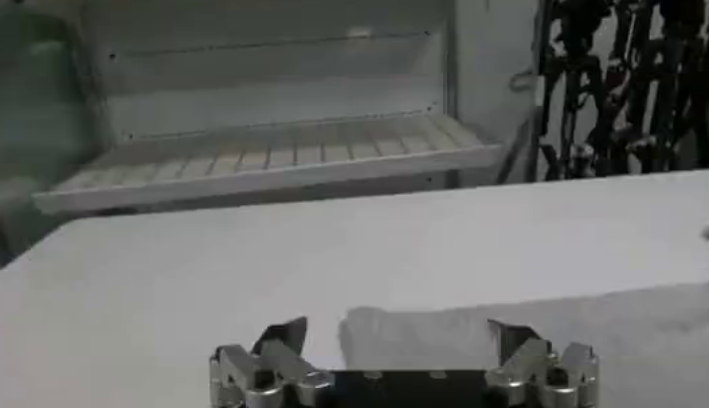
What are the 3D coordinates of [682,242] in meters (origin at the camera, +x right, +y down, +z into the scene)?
(0.302, 0.035, 0.392)

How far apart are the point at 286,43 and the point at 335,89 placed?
0.167 m

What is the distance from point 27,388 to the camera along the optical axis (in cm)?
28.2

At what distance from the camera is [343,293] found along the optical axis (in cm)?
35.7

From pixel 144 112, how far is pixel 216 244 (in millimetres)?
868

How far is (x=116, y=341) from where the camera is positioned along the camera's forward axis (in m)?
0.320

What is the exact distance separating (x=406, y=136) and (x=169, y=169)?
0.529 metres

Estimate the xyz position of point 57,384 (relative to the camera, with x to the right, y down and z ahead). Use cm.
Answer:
(-19.0, 11.6, 28.4)

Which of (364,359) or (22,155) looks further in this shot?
(22,155)

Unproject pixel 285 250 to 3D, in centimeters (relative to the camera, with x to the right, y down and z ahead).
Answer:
(-6.7, 4.5, 43.3)

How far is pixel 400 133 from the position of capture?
108.4cm

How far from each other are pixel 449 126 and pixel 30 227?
0.904 metres

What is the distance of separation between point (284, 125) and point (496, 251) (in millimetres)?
908

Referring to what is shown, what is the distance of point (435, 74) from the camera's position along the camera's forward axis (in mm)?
1216

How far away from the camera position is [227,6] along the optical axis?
3.628 ft

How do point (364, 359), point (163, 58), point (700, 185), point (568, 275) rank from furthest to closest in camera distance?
1. point (163, 58)
2. point (700, 185)
3. point (568, 275)
4. point (364, 359)

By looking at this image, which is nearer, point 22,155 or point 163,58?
point 22,155

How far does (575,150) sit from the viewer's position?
102.8 centimetres

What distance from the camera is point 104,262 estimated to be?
0.435 m

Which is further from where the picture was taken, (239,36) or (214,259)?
(239,36)

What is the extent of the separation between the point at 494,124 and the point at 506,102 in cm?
5.8

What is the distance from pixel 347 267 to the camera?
0.395m

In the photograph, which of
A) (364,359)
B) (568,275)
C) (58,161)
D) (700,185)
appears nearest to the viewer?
(364,359)
